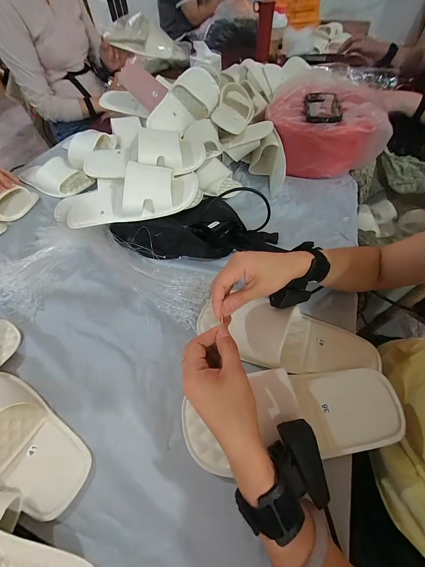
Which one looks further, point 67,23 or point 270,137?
point 67,23

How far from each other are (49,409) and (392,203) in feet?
3.75

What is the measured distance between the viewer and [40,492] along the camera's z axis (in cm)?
26.9

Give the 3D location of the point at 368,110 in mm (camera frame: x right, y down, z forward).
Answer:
(359, -400, 535)

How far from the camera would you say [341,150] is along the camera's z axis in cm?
55.4

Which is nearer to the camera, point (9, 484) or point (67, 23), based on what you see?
point (9, 484)

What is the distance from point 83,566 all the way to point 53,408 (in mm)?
169

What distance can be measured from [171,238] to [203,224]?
68 mm

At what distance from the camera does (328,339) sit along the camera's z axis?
356 mm

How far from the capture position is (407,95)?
0.75 meters

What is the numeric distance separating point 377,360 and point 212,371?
0.26m

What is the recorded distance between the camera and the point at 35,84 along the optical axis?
855 mm

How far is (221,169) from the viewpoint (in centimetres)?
58.8

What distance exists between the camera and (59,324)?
1.310ft

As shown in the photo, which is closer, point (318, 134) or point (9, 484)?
point (9, 484)

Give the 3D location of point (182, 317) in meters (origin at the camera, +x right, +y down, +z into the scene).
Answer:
(-0.051, 0.057, 0.394)

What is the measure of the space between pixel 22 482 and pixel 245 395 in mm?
292

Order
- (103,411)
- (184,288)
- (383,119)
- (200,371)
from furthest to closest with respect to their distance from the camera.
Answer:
1. (383,119)
2. (184,288)
3. (103,411)
4. (200,371)

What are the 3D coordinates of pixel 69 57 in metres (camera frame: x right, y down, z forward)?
(-0.562, -0.889, 0.913)

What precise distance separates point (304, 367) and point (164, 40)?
1.20 metres

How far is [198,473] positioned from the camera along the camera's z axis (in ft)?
0.91

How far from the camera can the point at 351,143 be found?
541mm

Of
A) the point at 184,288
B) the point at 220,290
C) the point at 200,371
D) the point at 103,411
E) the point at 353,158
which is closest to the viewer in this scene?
the point at 200,371
